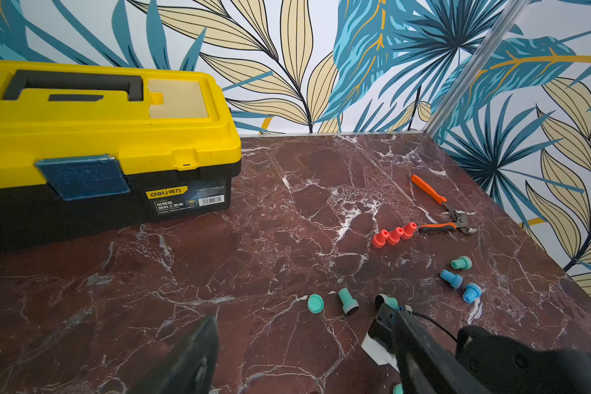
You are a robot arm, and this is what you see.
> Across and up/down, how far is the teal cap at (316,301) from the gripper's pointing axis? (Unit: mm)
right by 17, down by 220
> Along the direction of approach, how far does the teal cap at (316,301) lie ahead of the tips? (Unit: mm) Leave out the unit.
188
